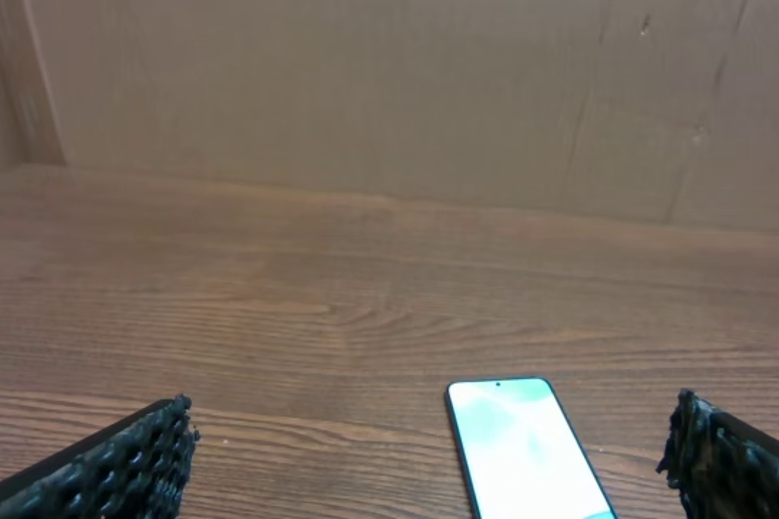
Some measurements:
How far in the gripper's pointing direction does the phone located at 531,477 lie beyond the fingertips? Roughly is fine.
11 cm in the pointing direction.
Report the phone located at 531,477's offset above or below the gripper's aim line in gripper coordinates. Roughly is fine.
Shift 16 cm down.
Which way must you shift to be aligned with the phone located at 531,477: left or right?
Confirmed: right.
